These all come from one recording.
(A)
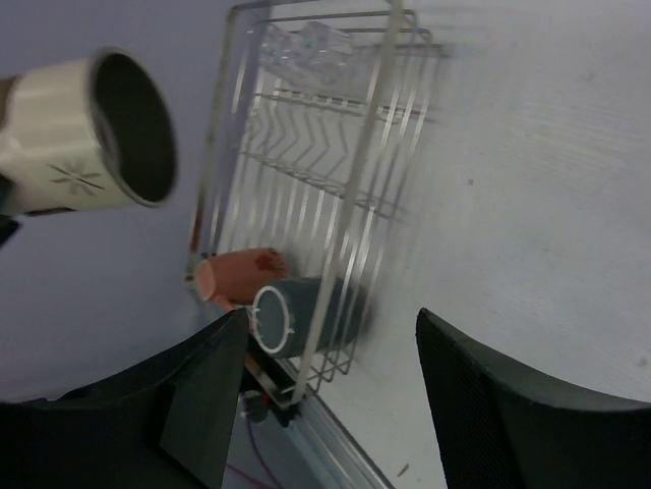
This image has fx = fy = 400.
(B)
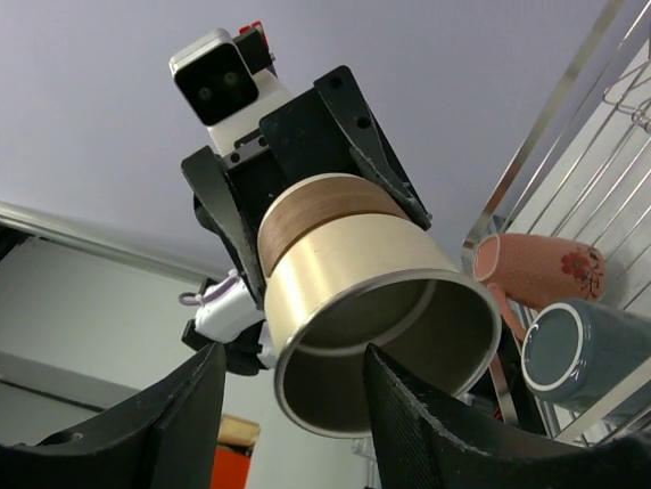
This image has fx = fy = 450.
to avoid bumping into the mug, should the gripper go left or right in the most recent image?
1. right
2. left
2
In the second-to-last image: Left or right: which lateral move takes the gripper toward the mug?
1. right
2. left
2
